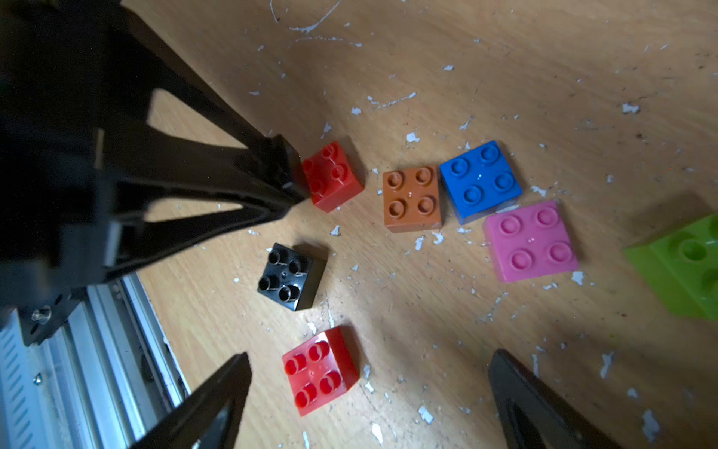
gap fingertips the orange brick located at (412,208): 0.08 m
remaining end effector advance to the blue brick located at (479,180): 0.07 m
the blue brick located at (479,180) L/R of the jaws: right
